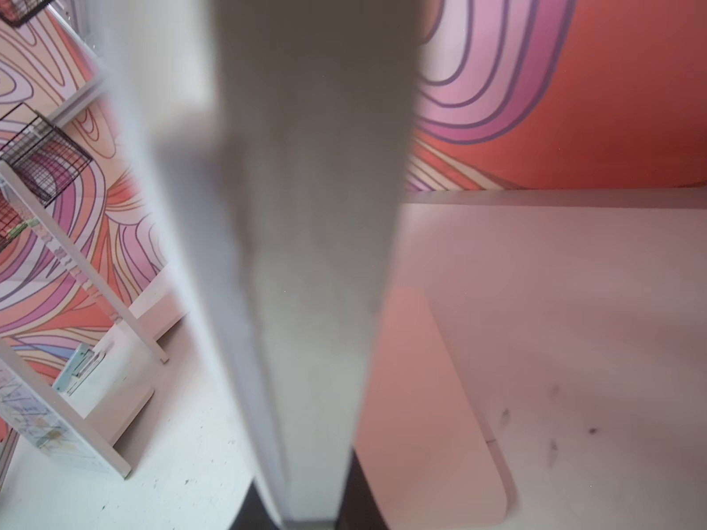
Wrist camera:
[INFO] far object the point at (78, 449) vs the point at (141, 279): The point at (141, 279)
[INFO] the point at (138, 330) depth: 39.4 centimeters
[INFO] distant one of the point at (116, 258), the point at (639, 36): The point at (116, 258)
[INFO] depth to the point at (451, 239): 29.2 centimeters
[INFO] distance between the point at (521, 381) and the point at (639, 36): 20.2 centimeters
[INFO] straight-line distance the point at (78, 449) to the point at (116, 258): 55.8 centimeters
